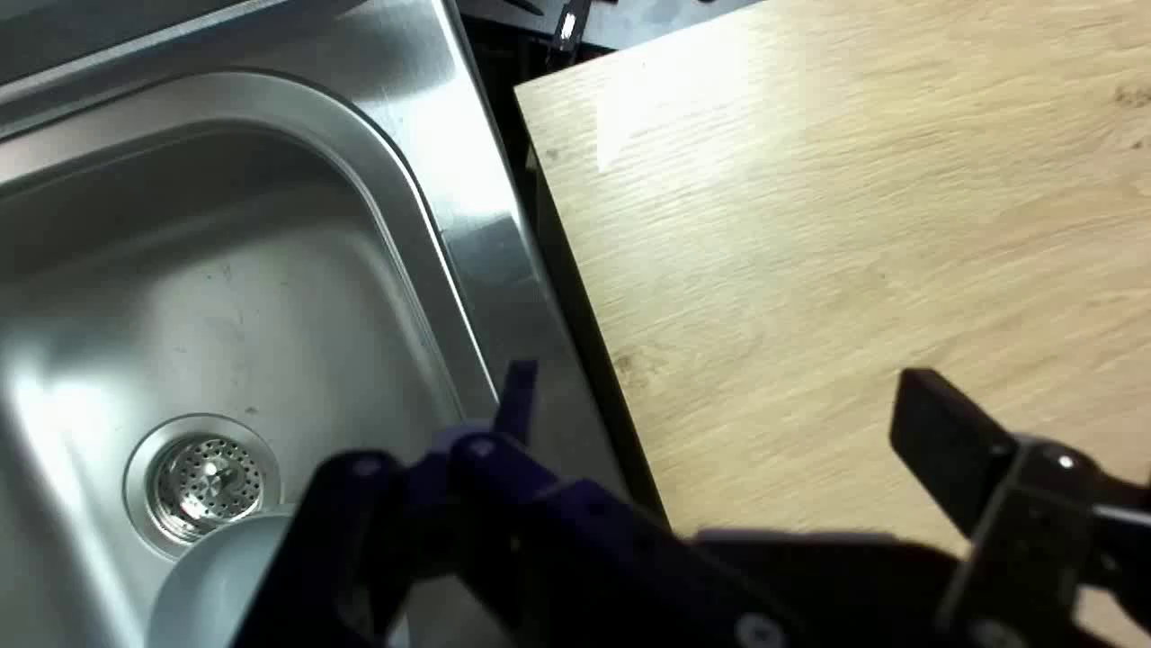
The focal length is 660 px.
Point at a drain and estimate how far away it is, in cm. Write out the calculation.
Pixel: (201, 480)
Edges: (127, 511), (263, 442)
Apparent span = √((263 - 127)² + (511 - 442)²) = 153 px
Actual span ≈ 11.4 cm
Depth = focal length × actual span / apparent span = 660 × 11.4 / 153 = 49.2 cm
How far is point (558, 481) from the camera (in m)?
0.098
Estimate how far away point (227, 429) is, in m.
0.504
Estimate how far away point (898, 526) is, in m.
0.379
